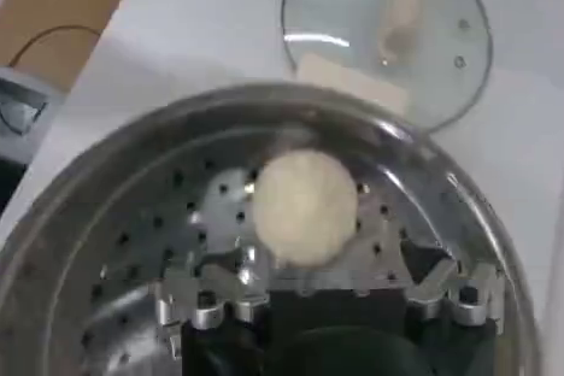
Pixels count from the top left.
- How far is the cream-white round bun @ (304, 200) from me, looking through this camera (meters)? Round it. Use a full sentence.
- The cream-white round bun @ (304, 200) has a depth from the camera of 0.24 meters.
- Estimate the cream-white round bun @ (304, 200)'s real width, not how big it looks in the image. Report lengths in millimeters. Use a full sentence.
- The width across the cream-white round bun @ (304, 200) works out to 68 millimeters.
